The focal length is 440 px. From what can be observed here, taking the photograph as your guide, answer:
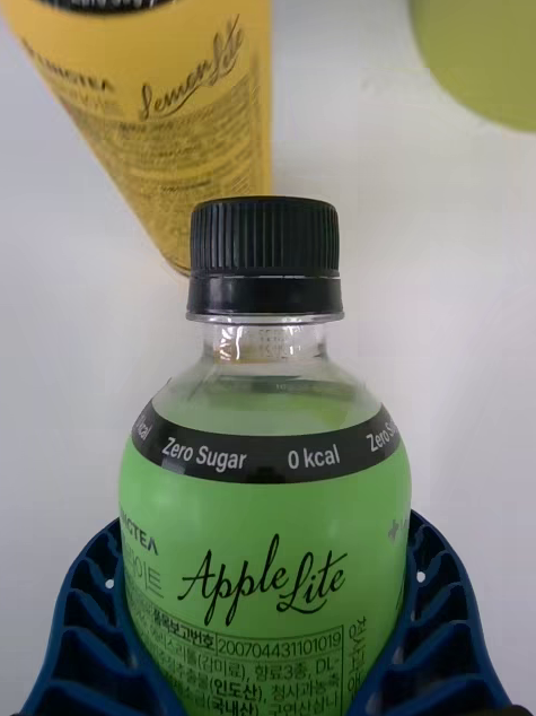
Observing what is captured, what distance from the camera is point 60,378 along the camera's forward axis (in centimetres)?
23.2

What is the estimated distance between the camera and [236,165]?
0.133 m

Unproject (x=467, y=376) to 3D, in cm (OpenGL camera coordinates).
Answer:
(10.4, -1.0, -23.0)

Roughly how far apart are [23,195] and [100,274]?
0.065 meters

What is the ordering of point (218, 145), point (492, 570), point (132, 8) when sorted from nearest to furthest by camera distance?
point (132, 8) → point (218, 145) → point (492, 570)

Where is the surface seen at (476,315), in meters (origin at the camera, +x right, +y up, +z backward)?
(0.110, 0.022, -0.233)

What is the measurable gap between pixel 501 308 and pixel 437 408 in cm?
6.4

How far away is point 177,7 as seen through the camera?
76mm

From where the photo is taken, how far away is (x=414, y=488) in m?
0.224

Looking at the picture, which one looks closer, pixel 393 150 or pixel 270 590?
pixel 270 590

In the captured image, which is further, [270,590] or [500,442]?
[500,442]

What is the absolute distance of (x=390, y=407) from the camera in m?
0.229

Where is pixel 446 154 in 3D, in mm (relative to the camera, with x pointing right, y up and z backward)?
(99, 113, -244)

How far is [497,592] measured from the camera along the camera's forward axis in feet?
0.713

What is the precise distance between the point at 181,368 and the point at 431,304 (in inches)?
5.37

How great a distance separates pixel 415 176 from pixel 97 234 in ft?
0.582

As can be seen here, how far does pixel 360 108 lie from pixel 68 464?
0.821 ft

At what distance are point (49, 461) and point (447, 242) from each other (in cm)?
24.0

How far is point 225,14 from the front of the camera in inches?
3.20

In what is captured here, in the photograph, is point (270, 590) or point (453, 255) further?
point (453, 255)

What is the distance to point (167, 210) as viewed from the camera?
14.8 cm

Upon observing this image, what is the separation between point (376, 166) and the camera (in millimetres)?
243

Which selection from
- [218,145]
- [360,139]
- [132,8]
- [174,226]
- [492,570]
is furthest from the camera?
[360,139]
